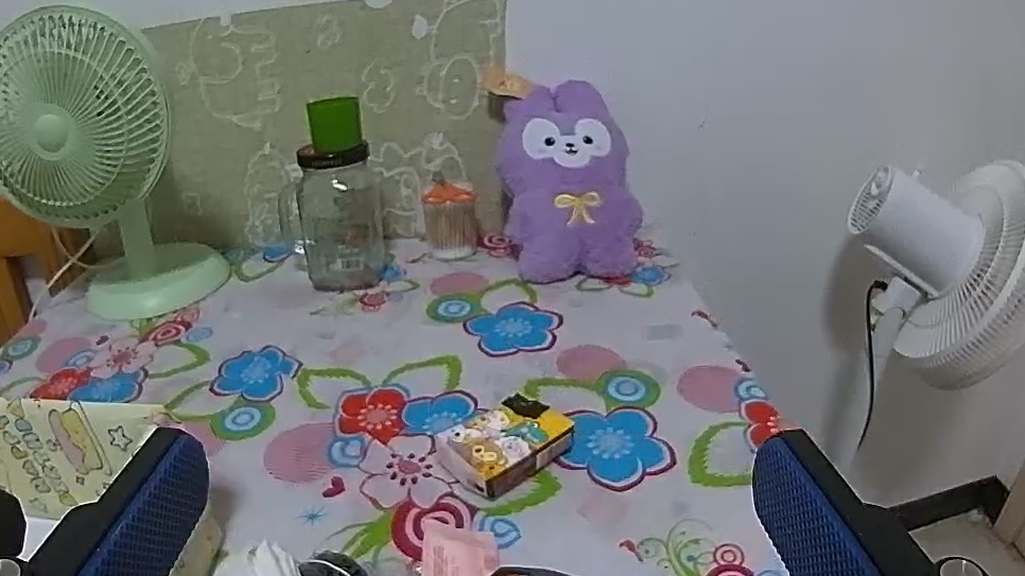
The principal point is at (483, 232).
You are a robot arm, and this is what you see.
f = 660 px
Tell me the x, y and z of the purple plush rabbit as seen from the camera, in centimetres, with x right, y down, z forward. [9.0, -5.6, 63.5]
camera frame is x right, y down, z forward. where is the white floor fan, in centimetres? [54.3, 3.1, 60.6]
